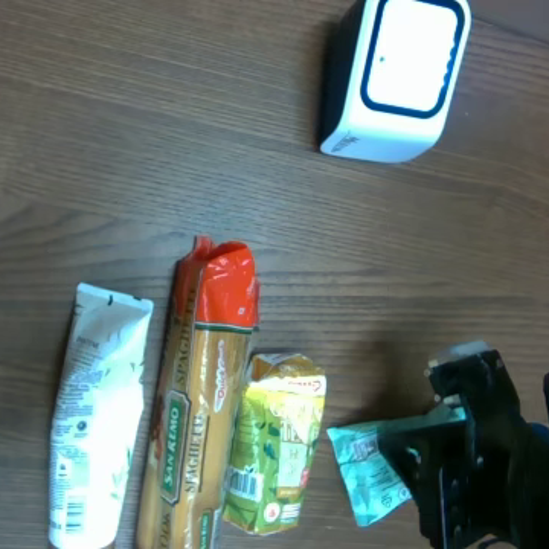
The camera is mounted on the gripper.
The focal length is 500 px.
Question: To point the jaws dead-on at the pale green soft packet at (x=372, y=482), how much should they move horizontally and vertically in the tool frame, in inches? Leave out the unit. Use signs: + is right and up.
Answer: (4.6, -11.3)

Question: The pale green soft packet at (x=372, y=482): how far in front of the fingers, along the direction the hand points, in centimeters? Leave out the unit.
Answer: 24.4

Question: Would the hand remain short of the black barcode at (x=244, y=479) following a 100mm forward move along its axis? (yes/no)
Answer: yes

